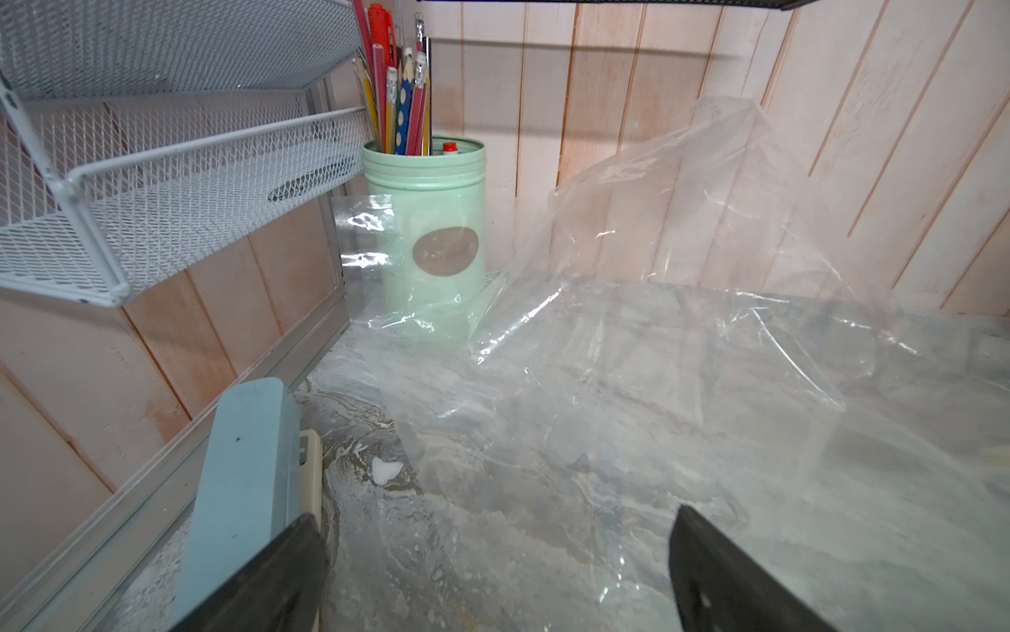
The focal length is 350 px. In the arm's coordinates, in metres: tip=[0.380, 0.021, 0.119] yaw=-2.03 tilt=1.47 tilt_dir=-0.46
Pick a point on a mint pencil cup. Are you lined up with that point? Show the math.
Mint pencil cup: pixel (426, 229)
Going straight down, the gripper lands: below the image
Gap right in the image ~ -0.057 m
Gap up in the image ~ 0.226 m
Image right, in the arm's axes = (cos(yaw), sin(yaw)) = (cos(-2.03), sin(-2.03)) = (-0.443, -0.896)
Image up, in the arm's axes = (-sin(yaw), cos(yaw)) = (0.896, -0.443)
Move = gap right * image right + gap up * image up = -0.057 * (-0.443, -0.896) + 0.226 * (0.896, -0.443) = (0.228, -0.049) m
Goal = tip + move = (0.380, 0.021) + (0.228, -0.049) = (0.608, -0.028) m
Length of the move = sqrt(0.228**2 + (-0.049)**2) = 0.233 m
Lined up (within 0.02 m)? 0.233 >= 0.02, so no
